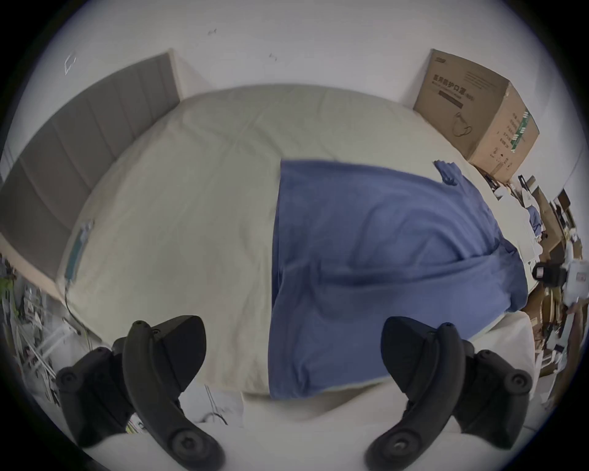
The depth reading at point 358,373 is 15.1 centimetres.
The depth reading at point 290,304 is 19.1 centimetres.
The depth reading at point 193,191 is 28.2 centimetres.
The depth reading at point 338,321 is 18.0 centimetres.
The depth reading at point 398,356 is 6.3 centimetres.
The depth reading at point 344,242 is 23.3 centimetres.
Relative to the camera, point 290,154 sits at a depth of 33.7 centimetres.
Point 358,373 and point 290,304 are 11.7 centimetres apart.
